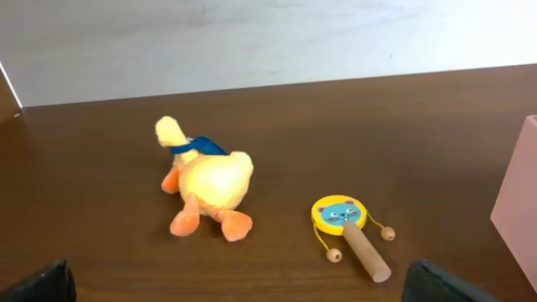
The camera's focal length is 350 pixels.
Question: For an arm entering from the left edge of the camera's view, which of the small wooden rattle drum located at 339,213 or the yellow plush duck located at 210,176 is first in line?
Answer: The yellow plush duck

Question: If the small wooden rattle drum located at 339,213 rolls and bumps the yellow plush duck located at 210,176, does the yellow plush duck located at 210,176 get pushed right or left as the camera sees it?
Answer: Left

